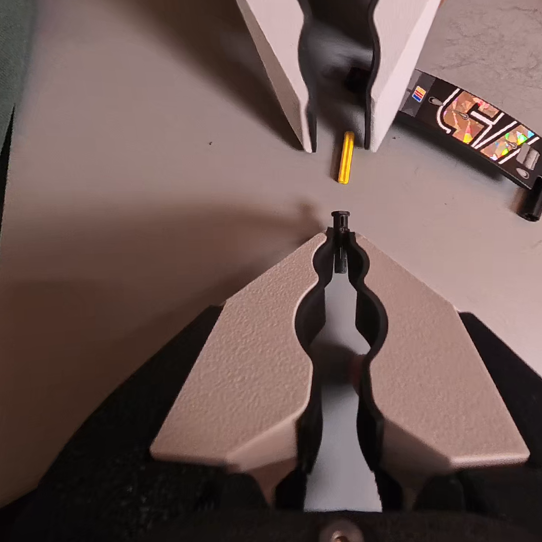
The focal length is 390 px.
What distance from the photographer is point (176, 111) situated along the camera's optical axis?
0.591ft

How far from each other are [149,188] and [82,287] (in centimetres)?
4.7

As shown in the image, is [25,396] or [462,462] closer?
[462,462]

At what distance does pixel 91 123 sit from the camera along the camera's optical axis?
0.600 ft

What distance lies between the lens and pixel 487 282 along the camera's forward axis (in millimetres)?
151

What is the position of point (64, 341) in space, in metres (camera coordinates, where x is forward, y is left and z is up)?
(0.166, 0.074, -0.027)

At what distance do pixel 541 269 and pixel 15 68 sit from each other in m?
0.230

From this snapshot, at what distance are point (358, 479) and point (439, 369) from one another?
9.1 centimetres

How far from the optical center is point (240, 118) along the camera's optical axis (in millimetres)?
177

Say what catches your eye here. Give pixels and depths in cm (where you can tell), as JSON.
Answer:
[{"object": "short black pin", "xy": [340, 226]}, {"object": "shiny sticker", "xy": [483, 127], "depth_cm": 14.8}, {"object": "yellow axle", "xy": [347, 157], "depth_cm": 16.3}]

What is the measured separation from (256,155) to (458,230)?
93mm

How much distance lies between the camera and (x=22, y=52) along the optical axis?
0.180 m

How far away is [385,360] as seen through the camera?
0.256 ft

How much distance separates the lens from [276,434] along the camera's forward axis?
6.8 cm

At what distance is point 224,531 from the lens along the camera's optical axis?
53mm

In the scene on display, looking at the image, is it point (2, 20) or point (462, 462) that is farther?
point (2, 20)

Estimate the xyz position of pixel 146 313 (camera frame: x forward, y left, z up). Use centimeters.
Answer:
(16.5, 4.6, -1.7)
